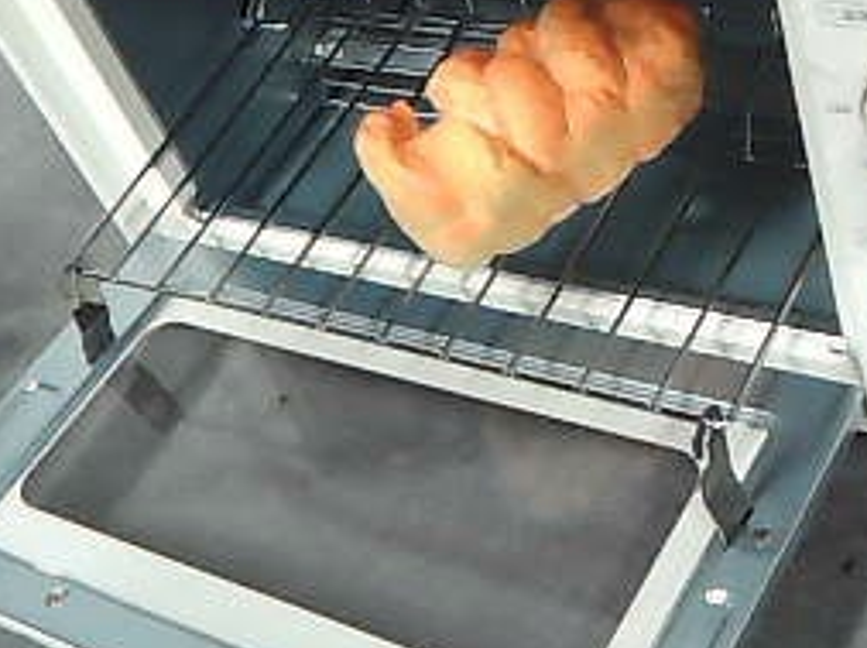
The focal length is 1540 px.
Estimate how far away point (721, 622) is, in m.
0.407
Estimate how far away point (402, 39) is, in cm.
61.3
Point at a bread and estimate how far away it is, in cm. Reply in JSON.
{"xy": [587, 87], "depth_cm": 44.1}
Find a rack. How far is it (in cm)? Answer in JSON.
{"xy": [639, 310], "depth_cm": 47.5}
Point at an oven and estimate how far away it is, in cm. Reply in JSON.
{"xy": [433, 526], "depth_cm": 51.0}
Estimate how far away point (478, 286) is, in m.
0.514
